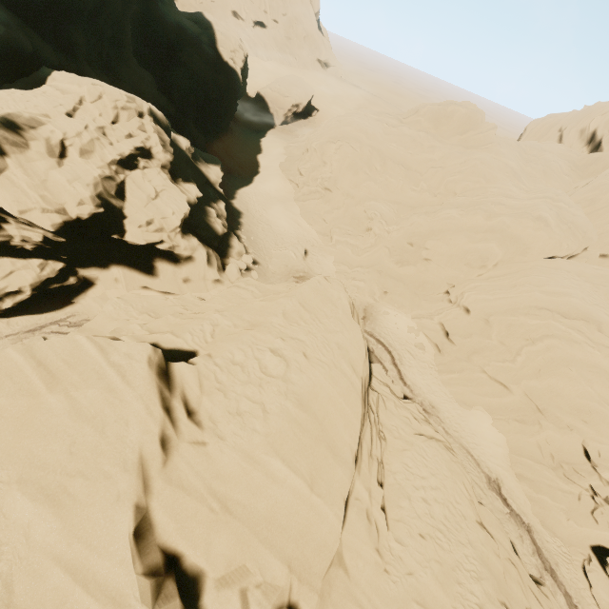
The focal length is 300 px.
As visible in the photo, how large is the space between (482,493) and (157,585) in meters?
21.7

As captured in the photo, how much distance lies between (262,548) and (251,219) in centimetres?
3265

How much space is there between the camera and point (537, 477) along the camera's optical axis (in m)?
20.6

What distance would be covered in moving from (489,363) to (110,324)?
2496cm

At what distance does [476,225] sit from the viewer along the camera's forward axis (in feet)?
86.5

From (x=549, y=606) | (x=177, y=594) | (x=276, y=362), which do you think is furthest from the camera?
(x=549, y=606)

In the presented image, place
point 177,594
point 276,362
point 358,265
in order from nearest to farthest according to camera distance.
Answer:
point 177,594, point 276,362, point 358,265

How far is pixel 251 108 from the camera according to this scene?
53969 millimetres

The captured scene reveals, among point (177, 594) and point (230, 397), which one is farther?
point (230, 397)

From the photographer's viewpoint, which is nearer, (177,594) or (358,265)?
(177,594)

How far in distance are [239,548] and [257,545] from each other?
43cm

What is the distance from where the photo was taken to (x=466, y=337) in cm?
2475

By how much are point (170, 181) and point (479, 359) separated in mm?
27207

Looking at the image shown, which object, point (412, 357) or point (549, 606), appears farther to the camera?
point (412, 357)

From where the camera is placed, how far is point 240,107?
53.8 m

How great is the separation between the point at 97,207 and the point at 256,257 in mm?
14917

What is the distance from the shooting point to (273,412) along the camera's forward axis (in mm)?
8336

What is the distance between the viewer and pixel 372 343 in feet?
87.7

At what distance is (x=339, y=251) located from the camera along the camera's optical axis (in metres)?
33.3

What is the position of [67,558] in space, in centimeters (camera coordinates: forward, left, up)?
(534, 417, -445)

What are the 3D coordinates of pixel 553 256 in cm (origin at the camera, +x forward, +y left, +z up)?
(2544, -2079, 401)

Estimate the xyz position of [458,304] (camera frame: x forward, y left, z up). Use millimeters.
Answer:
(26359, -13303, 41)

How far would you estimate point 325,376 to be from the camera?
31.9 ft
